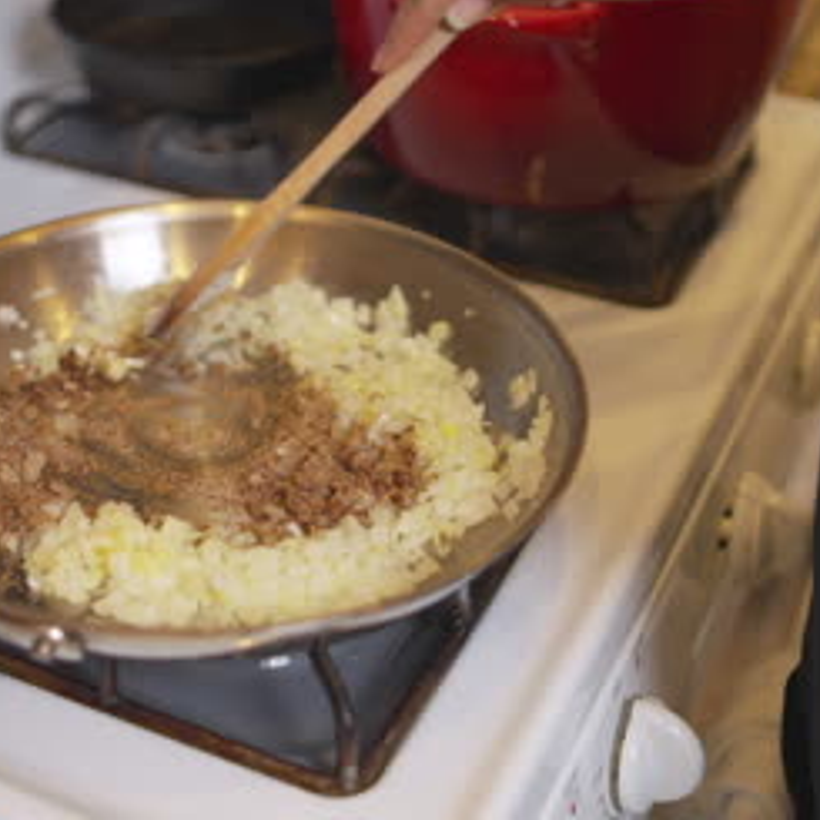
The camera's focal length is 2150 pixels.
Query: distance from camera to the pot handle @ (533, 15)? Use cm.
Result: Roughly 95.0 centimeters.
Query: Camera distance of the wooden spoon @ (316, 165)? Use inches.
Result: Roughly 35.5 inches.
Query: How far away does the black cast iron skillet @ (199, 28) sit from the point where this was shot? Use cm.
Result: Roughly 120.9 centimeters.
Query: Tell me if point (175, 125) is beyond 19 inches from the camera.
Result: Yep.
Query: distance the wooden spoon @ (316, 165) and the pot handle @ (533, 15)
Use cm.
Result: Roughly 13.0 centimeters.
